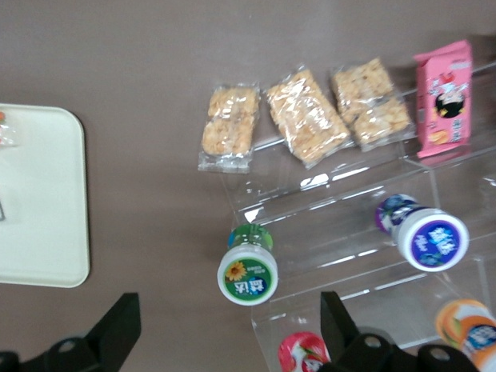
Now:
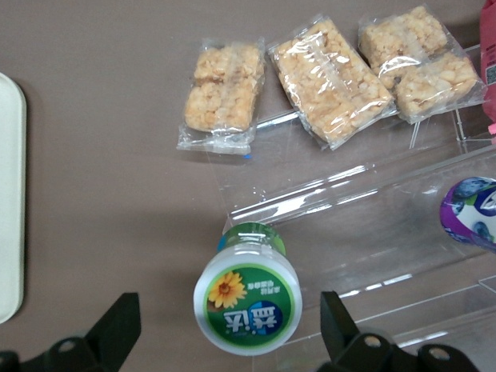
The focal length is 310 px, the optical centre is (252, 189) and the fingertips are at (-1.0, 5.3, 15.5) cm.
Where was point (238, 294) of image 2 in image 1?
[242, 273]
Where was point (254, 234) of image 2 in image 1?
[252, 235]
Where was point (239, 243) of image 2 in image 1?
[242, 243]
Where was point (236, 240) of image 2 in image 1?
[240, 239]
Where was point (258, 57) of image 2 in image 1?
[255, 98]
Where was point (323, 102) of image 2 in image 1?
[302, 133]
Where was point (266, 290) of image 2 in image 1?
[257, 271]
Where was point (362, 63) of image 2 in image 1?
[329, 106]
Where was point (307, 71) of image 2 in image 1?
[290, 109]
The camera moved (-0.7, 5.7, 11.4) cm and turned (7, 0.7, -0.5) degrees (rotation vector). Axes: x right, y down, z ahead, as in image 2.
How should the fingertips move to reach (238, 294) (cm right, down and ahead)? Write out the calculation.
In image 1: (242, 273)
Lens distortion: small
Corrected for the turn = (242, 273) rotated by (-7, -0.7, 0.5) degrees = (237, 315)
Parallax in y = 315 − 294 = 21 px
Pixels from centre = 315 − 189 = 126 px
Depth = (focal length × move down − pixels from centre × move ahead) / parallax = (310 × 5.7 − 126 × 11.4) / 21 = (1767 − 1436.4) / 21 = 330.6 / 21 = 15.7 cm
Right of the camera = (x − centre x) × depth / focal length = (238 − 252) × 15.7 / 310 = -0.7 cm
Down from the camera = (y − centre y) × depth / focal length = (294 − 189) × 15.7 / 310 = 5.3 cm
Offset = (right, down, depth) − fingertips = (-0.7, 5.3, 15.7) − (-1.0, 5.3, 15.5) = (0.3, 0.0, 0.2) cm
Is that point where the fingertips would close? yes
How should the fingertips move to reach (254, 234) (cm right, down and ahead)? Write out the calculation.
In image 1: (252, 235)
Lens distortion: small
Corrected for the turn = (252, 235) rotated by (-7, -0.7, 0.5) degrees = (248, 275)
Parallax in y = 275 − 234 = 41 px
Pixels from centre = 275 − 189 = 86 px
Depth = (focal length × move down − pixels from centre × move ahead) / parallax = (310 × 5.7 − 86 × 11.4) / 41 = (1767 − 980.4) / 41 = 786.6 / 41 = 19.2 cm
Right of the camera = (x − centre x) × depth / focal length = (254 − 252) × 19.2 / 310 = 0.1 cm
Down from the camera = (y − centre y) × depth / focal length = (234 − 189) × 19.2 / 310 = 2.8 cm
Offset = (right, down, depth) − fingertips = (0.1, 2.8, 19.2) − (-1.0, 5.3, 15.5) = (1.1, -2.5, 3.7) cm
Is that point where the fingertips would close? no
